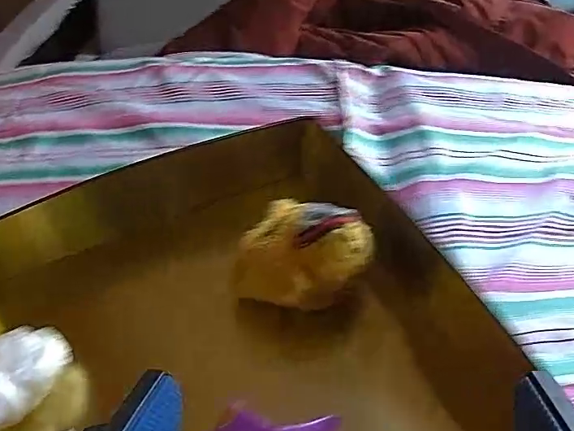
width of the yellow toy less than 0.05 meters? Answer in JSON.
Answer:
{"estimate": false}
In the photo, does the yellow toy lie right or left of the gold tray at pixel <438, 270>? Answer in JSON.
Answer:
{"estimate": "left"}
